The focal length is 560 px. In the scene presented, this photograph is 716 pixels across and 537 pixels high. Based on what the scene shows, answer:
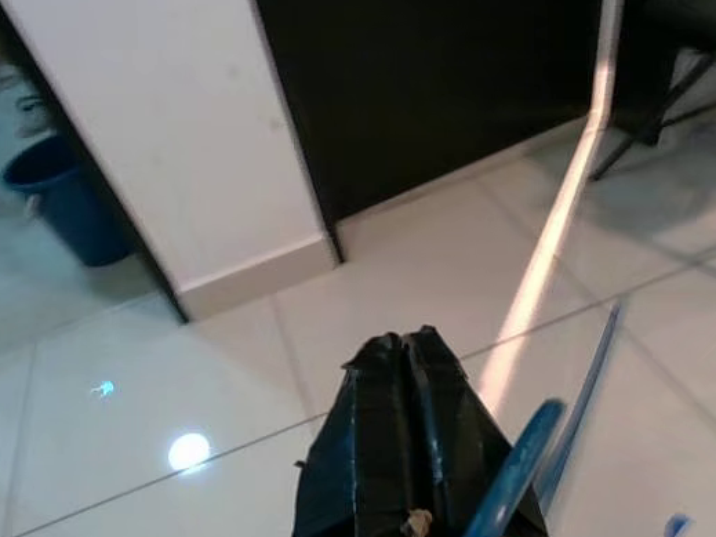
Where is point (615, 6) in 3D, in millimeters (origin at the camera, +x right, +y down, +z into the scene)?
(552, -561, 1201)

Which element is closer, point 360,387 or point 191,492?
point 360,387

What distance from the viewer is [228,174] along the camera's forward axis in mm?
966

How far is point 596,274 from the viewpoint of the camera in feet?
3.293

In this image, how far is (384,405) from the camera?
0.076 meters

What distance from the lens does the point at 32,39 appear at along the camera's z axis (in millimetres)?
766

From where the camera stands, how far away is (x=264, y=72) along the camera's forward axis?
0.888 metres

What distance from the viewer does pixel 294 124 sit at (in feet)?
3.116

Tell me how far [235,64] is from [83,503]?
74.5cm

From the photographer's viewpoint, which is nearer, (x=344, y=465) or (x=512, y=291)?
(x=344, y=465)

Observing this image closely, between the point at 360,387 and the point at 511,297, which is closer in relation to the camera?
the point at 360,387

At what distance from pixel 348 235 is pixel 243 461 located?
545 millimetres

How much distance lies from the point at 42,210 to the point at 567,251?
109.6 centimetres

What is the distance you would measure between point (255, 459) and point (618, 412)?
1.841 feet

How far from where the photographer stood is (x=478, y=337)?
3.137 ft

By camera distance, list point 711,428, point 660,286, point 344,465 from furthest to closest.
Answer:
point 660,286 > point 711,428 > point 344,465

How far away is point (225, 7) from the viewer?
2.700 ft

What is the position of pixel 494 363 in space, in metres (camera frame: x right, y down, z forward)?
(0.227, 0.158, 0.914)

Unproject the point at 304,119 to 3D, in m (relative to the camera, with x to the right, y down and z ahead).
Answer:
(-0.093, -0.257, 0.958)

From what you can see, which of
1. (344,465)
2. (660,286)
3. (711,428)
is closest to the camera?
(344,465)

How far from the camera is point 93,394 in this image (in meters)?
1.025

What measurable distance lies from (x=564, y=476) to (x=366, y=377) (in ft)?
2.590

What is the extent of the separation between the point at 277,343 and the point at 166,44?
537mm
